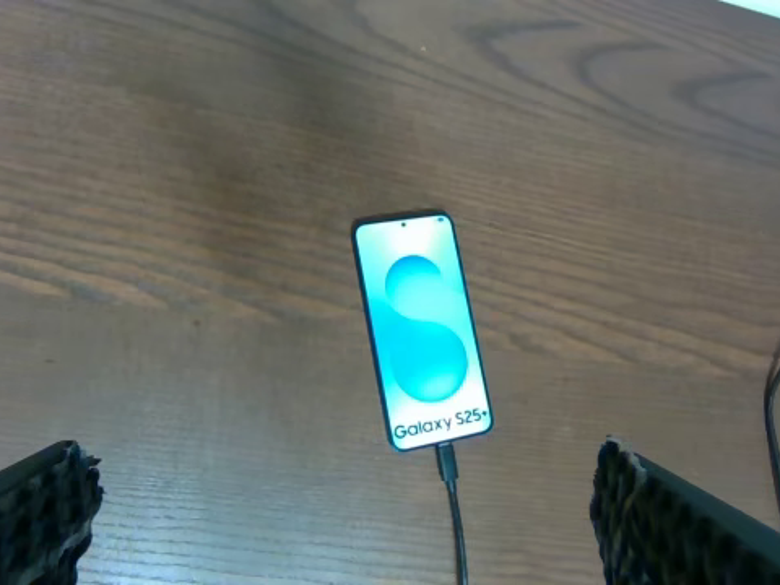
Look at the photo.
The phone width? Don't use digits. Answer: seven centimetres
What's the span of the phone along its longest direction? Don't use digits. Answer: sixteen centimetres
